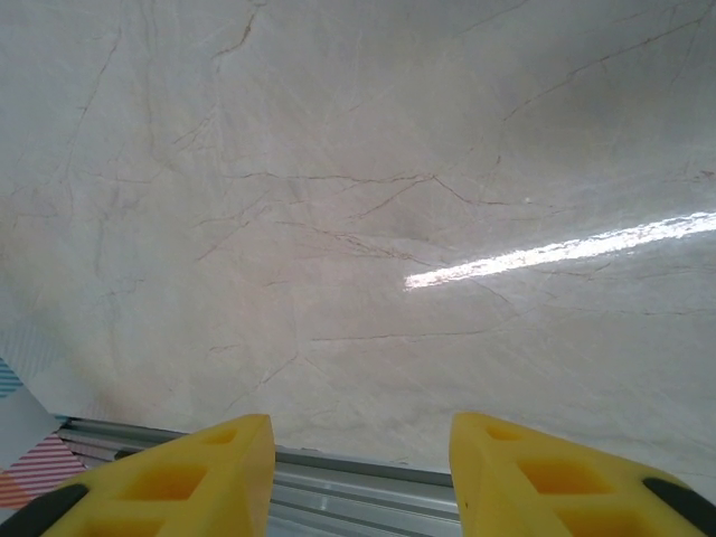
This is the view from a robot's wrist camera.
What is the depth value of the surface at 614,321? 0.152 meters.
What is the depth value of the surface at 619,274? 0.143 meters.
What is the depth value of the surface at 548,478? 0.071 meters.
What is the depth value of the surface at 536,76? 0.126 meters.
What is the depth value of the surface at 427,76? 0.141 meters.
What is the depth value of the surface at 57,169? 0.279 meters.
